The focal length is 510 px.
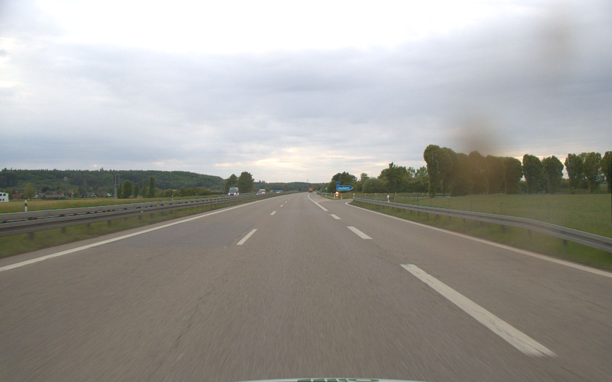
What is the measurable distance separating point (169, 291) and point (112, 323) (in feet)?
6.26

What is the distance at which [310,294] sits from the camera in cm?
768

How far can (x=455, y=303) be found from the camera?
7.08m

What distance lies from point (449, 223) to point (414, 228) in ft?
6.64

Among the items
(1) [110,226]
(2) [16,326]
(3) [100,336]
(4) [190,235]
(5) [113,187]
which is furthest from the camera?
(5) [113,187]

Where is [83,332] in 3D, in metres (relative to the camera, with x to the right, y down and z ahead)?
(-2.45, 1.48, 5.52)

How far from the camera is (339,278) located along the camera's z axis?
29.8 ft

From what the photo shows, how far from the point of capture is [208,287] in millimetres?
8145

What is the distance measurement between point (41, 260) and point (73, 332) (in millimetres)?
6579

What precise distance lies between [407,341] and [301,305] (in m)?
1.97

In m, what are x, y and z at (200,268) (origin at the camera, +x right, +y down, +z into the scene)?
(-2.18, 1.51, 10.13)

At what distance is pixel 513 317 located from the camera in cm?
634

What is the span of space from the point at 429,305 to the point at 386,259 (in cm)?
474

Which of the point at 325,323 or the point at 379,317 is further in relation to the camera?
the point at 379,317

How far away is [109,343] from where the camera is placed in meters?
5.18

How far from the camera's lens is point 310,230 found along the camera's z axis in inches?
795

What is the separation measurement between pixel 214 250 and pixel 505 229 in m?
9.84

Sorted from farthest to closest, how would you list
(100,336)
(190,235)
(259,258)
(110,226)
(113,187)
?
1. (113,187)
2. (110,226)
3. (190,235)
4. (259,258)
5. (100,336)

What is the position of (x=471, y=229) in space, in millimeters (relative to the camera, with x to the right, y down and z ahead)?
(6208, 1541, 19918)

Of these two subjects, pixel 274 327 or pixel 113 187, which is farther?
pixel 113 187

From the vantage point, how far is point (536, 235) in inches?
604

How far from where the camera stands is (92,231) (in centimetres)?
1791

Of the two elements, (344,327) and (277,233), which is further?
(277,233)
